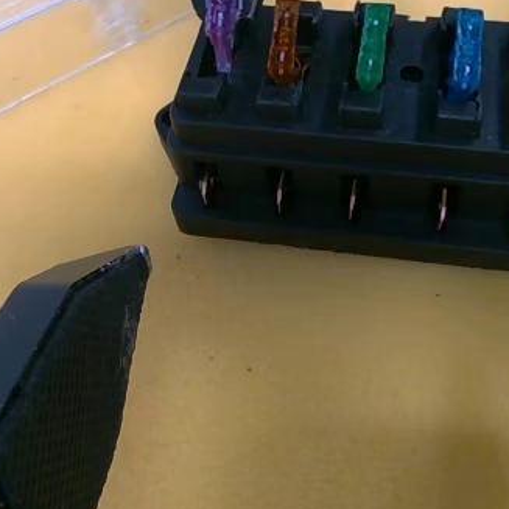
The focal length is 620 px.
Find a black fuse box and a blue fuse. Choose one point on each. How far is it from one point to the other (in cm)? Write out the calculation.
Black fuse box: pixel (491, 181), depth ≈ 11.1 cm
Blue fuse: pixel (466, 52), depth ≈ 11.0 cm
Offset across the image ≈ 2.4 cm
Depth offset = 11.1 − 11.0 = 0.1 cm
Total distance = √(offset across the image² + depth offset²) = √(2.4² + 0.1²) = 2.4 cm
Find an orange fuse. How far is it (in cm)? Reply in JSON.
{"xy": [284, 63], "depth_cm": 11.3}
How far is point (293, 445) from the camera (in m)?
0.108
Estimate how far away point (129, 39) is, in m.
0.168
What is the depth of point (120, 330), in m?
0.087
